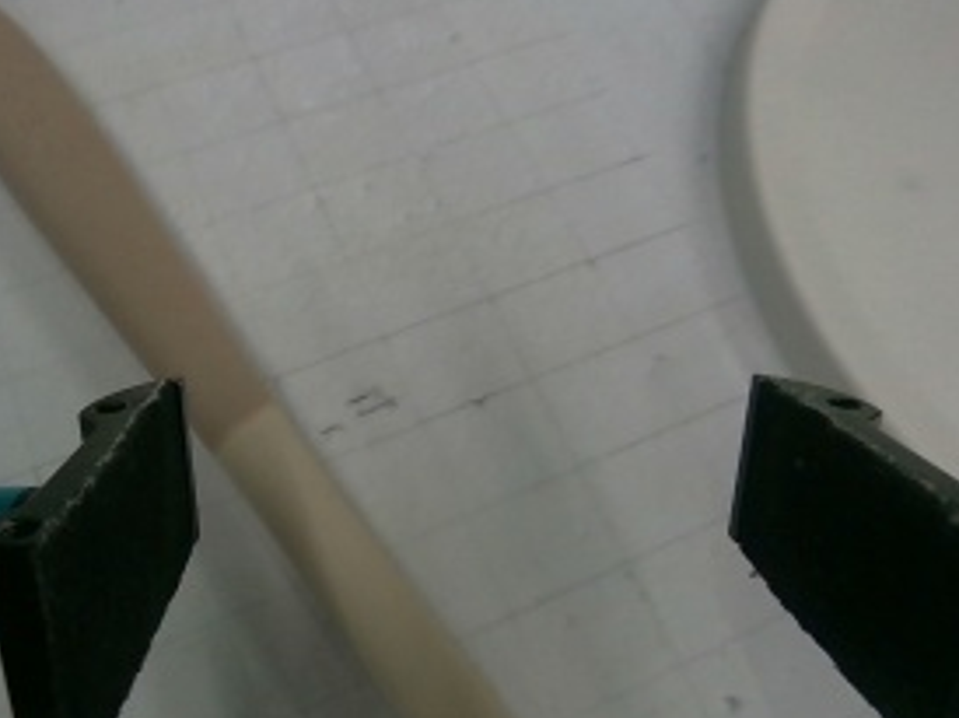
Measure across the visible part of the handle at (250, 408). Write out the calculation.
True size ≈ 1.8 cm
Opposite edges: (204, 442), (277, 389)
Apparent size = sqrt((277 - 204)^2 + (442 - 389)^2) = 90 px
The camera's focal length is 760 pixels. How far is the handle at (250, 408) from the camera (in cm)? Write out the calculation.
Distance = focal length * true size / apparent size = 760 * 1.8 / 90 = 15.2 cm
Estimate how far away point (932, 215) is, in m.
0.156
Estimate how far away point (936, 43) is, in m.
0.173
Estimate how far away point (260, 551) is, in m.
0.139
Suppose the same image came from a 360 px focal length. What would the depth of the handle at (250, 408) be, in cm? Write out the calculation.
Distance = focal length * true size / apparent size = 360 * 1.8 / 90 = 7.2 cm
